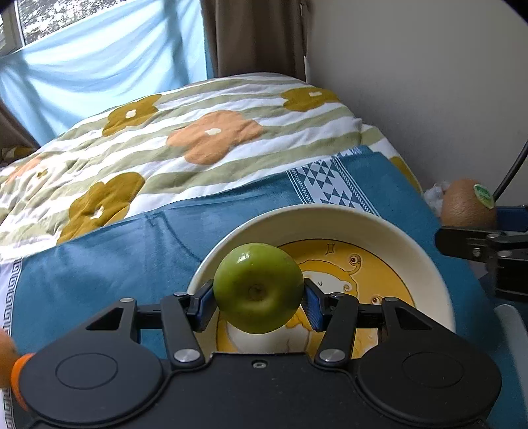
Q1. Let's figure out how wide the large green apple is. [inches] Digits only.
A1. 1.9

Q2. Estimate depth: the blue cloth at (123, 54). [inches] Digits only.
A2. 37.1

